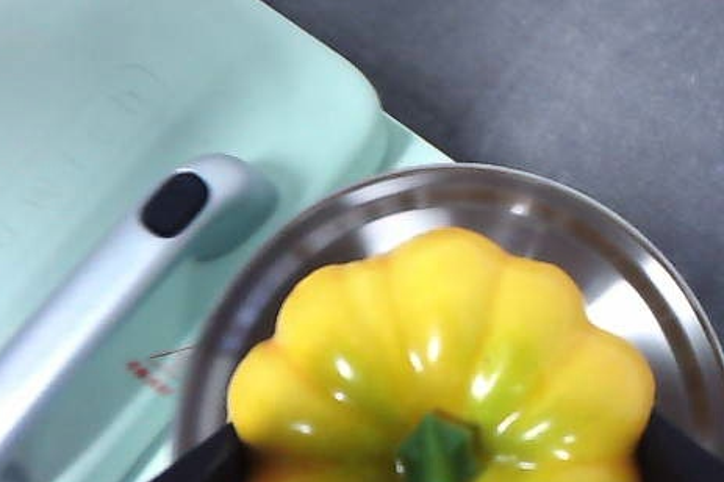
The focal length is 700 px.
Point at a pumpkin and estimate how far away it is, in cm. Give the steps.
Pixel: (441, 438)
Endpoints: (241, 438), (638, 438)
Span in the image = 638 − 241 = 397 px
Real span ≈ 6.0 cm
Distance = focal length × real span ÷ span in the image = 700 × 6.0 ÷ 397 = 10.6 cm
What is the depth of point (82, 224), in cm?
26.0
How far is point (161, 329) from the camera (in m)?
0.25
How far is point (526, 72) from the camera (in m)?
0.38
